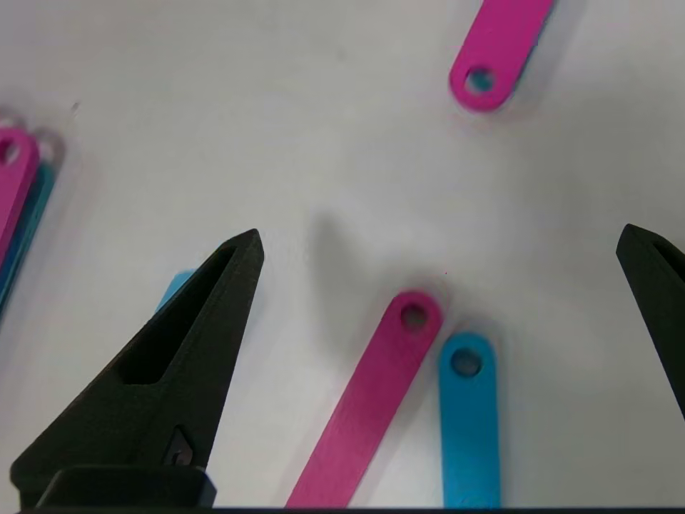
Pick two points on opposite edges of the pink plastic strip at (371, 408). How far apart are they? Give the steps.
Real size ≈ 1.7 cm
Opposite edges: (343, 394), (391, 418)
Apparent size = √((391 − 343)² + (418 − 394)²) = 54 px
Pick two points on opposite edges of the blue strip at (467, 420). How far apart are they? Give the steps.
Real size ≈ 1.7 cm
Opposite edges: (441, 421), (497, 419)
Apparent size = √((497 − 441)² + (421 − 419)²) = 56 px
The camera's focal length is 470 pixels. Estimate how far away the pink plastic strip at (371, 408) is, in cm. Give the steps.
Depth = focal length × real size / apparent size = 470 × 1.7 / 54 = 14.8 cm
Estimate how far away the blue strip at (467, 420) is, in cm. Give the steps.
Depth = focal length × real size / apparent size = 470 × 1.7 / 56 = 14.3 cm
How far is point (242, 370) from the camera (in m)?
0.16
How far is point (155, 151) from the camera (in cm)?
17.1
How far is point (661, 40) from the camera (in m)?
0.15
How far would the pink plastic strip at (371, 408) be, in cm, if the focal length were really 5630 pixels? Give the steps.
Depth = focal length × real size / apparent size = 5630 × 1.7 / 54 = 177.2 cm
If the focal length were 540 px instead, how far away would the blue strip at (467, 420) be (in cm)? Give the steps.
Depth = focal length × real size / apparent size = 540 × 1.7 / 56 = 16.4 cm
